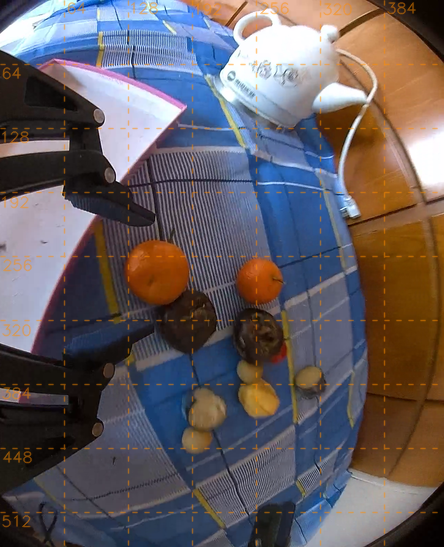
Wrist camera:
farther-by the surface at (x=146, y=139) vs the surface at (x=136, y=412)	2.3 cm
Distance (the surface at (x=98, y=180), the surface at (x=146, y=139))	12.5 cm
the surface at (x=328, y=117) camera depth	27.4 cm
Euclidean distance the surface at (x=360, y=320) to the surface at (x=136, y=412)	36.4 cm
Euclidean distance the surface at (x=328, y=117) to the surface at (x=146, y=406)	52.1 cm
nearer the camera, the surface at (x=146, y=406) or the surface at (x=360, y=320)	The surface at (x=146, y=406)
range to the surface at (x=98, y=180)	6.6 cm
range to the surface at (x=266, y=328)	16.2 cm
